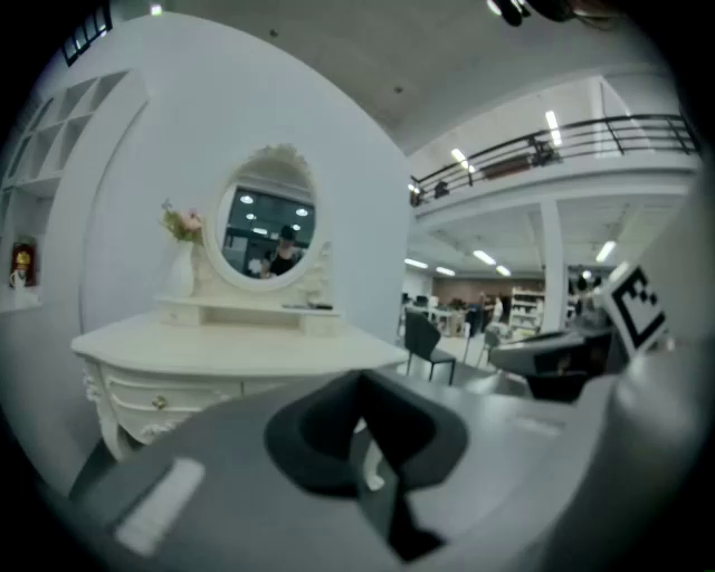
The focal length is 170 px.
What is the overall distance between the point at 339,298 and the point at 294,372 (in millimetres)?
553

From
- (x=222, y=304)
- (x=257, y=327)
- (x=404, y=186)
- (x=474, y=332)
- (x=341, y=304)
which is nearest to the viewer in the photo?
(x=222, y=304)

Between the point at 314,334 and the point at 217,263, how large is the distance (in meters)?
0.481

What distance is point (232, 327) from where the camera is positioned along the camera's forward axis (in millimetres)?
523

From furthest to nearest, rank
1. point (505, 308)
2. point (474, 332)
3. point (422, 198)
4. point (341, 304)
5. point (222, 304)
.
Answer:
point (505, 308) > point (474, 332) > point (422, 198) > point (341, 304) > point (222, 304)

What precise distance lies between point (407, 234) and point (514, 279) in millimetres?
6407

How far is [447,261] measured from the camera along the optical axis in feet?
14.732

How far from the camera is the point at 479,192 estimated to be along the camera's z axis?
2.235m

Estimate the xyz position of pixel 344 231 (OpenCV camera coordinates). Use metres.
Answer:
(-0.076, -0.293, 0.877)

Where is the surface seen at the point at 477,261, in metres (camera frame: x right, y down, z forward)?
(3.534, -0.728, 4.394)

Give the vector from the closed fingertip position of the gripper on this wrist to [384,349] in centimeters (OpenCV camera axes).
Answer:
(8.2, 16.5, 45.0)

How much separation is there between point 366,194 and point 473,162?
3491 millimetres

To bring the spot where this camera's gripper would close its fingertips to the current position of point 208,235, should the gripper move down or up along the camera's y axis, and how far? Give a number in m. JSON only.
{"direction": "up", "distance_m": 0.256}

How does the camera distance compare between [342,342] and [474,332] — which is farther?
[474,332]

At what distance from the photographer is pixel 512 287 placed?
4787 mm

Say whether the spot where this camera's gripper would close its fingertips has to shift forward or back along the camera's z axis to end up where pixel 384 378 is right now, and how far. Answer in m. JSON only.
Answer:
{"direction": "back", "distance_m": 0.020}

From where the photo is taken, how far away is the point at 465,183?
250.0cm

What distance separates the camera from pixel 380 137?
98.0 centimetres

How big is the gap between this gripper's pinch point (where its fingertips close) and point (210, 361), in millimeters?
396

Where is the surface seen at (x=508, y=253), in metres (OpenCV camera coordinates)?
(4.151, -0.925, 3.717)

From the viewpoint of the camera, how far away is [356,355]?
47.5 centimetres

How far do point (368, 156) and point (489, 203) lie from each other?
2.455m

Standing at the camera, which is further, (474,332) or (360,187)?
(474,332)

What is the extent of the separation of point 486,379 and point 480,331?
3.131m

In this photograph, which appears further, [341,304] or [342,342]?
[341,304]

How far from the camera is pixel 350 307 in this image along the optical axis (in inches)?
36.21

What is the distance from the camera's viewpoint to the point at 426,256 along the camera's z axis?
4387mm
